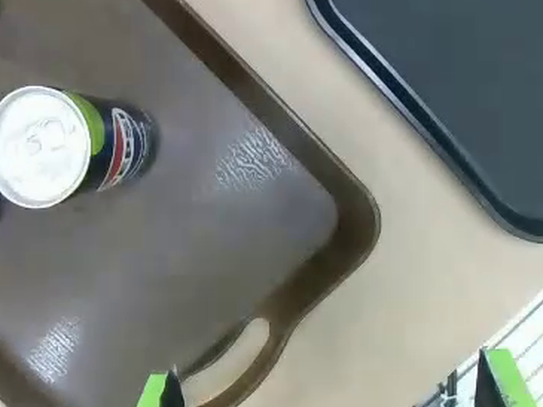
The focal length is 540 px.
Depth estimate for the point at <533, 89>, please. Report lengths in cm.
About 31.5 cm
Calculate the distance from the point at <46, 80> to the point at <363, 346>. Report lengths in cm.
About 27.3 cm
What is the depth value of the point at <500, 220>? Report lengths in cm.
About 32.5 cm
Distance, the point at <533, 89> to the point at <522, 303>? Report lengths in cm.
About 14.5 cm
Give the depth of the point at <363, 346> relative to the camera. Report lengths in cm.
About 34.8 cm
